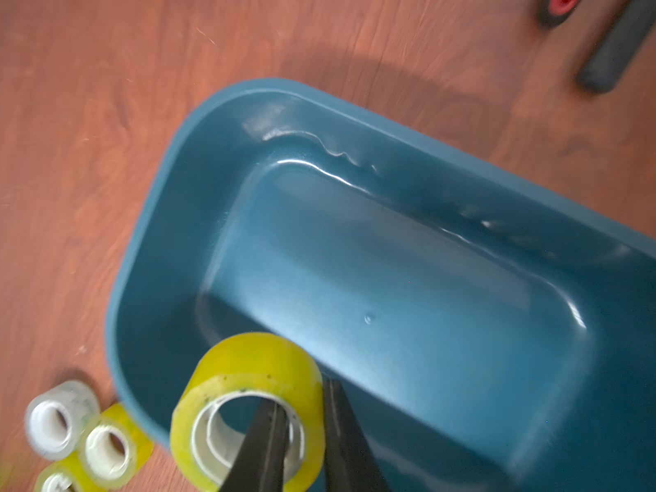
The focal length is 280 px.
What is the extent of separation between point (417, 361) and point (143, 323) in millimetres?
159

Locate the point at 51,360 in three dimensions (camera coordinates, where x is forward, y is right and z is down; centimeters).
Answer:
(20.6, -22.3, 8.6)

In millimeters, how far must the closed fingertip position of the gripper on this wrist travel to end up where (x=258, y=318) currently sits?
96

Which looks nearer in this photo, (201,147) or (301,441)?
(301,441)

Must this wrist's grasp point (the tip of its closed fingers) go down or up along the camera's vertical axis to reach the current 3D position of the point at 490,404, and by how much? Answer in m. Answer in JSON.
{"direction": "down", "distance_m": 0.037}

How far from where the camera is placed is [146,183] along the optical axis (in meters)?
0.191

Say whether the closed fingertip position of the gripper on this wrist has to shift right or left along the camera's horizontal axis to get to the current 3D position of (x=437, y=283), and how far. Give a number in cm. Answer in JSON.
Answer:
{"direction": "right", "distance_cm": 7.1}

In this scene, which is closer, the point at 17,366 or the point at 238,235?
the point at 238,235

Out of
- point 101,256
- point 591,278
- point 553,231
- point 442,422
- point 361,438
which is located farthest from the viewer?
point 101,256

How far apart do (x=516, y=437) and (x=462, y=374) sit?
0.143ft

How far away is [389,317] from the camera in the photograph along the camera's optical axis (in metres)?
0.175

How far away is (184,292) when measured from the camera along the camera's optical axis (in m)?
0.171

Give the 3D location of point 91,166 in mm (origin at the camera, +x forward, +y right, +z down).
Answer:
(195, -179, -56)

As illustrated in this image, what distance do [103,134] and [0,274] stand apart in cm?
14.3

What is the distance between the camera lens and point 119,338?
12.8 cm

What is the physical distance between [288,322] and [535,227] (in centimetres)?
13.9

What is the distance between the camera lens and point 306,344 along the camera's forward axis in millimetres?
180

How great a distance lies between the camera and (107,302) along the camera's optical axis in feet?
0.653

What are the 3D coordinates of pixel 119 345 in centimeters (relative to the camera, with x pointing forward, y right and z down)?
(12.8, -10.2, 4.5)

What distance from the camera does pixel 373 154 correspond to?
13.3 cm

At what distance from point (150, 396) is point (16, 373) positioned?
18.9 cm

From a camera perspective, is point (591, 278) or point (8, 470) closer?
point (591, 278)

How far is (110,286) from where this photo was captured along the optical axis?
198 mm

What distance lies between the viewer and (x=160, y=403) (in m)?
0.133

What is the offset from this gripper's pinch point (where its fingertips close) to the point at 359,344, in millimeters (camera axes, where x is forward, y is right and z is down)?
(82, 25, 8)

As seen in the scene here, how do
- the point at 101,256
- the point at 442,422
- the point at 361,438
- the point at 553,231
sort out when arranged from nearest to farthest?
the point at 361,438, the point at 553,231, the point at 442,422, the point at 101,256

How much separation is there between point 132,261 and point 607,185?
0.838 ft
